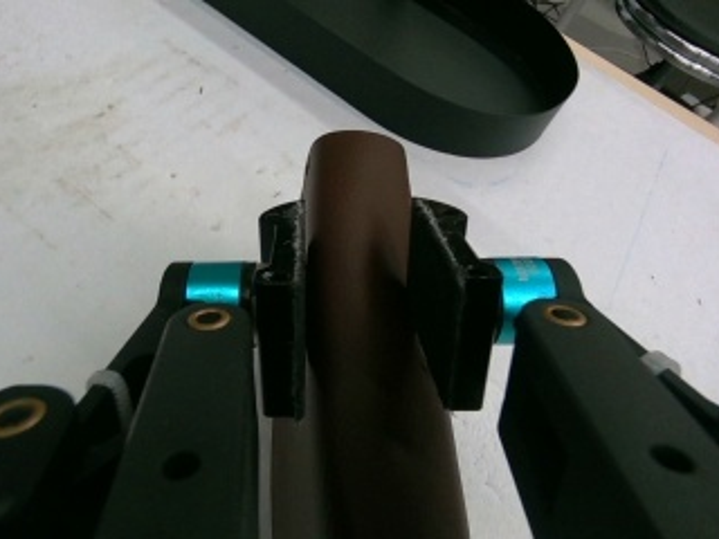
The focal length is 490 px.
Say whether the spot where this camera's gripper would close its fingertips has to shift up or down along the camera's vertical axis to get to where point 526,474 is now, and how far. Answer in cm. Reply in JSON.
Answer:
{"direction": "down", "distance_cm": 2.5}

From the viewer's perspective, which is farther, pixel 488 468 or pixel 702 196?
pixel 702 196

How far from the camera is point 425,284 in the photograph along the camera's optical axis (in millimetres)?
99

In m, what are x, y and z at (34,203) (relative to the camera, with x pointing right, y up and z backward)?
(-0.123, 0.025, -0.174)

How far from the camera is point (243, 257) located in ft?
0.624

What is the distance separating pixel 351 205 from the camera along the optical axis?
0.116m

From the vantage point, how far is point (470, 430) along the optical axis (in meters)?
0.180

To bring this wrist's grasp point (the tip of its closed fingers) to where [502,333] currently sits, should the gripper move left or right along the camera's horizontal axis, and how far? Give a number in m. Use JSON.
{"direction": "right", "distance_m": 0.025}

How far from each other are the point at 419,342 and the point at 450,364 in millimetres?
16

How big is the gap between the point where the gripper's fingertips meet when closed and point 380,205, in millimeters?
24

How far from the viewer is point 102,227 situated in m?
0.178

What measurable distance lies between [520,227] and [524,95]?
0.394 ft

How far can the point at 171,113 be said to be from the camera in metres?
0.221

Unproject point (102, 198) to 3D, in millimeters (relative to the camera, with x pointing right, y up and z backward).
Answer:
(-102, 28, -185)

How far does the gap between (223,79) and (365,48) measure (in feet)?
0.327

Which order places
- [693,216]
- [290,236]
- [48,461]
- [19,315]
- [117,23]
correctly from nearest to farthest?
[48,461]
[290,236]
[19,315]
[117,23]
[693,216]

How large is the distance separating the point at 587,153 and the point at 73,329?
0.291 metres

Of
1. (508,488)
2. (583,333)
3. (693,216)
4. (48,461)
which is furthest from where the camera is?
(693,216)

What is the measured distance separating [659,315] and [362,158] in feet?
0.629

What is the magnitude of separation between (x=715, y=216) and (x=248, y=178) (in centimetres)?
27.8

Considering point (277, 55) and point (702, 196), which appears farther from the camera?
point (702, 196)

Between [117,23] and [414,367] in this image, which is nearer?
[414,367]

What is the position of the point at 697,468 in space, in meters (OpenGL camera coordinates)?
(0.035, -0.021, -0.053)

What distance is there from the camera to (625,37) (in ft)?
6.800

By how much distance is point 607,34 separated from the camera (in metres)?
2.038

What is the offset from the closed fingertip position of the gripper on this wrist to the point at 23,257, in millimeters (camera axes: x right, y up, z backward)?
(-117, 11, -49)

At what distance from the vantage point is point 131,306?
0.540 feet
